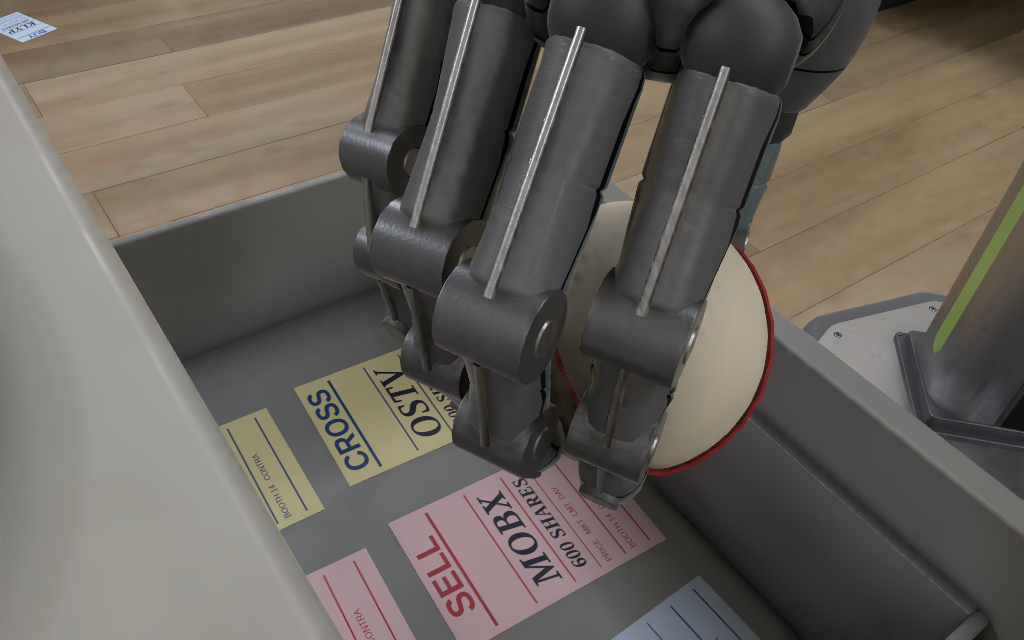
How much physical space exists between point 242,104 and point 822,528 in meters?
1.531

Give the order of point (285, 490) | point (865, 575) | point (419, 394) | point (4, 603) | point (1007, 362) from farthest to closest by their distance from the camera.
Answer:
point (1007, 362), point (419, 394), point (285, 490), point (865, 575), point (4, 603)

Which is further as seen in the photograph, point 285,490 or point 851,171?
point 851,171

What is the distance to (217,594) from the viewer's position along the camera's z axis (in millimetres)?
144

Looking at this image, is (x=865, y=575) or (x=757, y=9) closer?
(x=757, y=9)

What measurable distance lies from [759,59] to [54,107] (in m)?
1.765

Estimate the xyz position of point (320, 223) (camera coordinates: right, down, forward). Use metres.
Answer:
(-0.122, -0.062, 0.544)

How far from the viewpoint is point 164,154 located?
1525 millimetres

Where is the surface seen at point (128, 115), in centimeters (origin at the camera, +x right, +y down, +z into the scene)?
(-72.5, -38.7, 160.9)

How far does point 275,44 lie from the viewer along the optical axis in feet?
6.102

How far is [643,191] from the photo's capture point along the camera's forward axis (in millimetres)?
161

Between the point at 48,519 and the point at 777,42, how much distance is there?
15.1cm

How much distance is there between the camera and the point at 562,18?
5.87 inches

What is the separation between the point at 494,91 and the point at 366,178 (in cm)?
3.9

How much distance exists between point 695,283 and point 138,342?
11.9 cm

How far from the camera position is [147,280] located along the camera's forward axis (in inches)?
19.42

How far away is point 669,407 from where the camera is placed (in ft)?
0.648

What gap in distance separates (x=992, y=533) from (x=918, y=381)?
0.577 m

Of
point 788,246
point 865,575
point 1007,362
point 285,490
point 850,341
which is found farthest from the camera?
point 788,246

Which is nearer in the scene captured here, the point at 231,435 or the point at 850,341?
the point at 231,435

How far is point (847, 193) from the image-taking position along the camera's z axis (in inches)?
62.86

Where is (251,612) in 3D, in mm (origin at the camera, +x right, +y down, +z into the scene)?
(-44, 49, 142)

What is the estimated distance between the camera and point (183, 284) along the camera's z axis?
1.673 feet
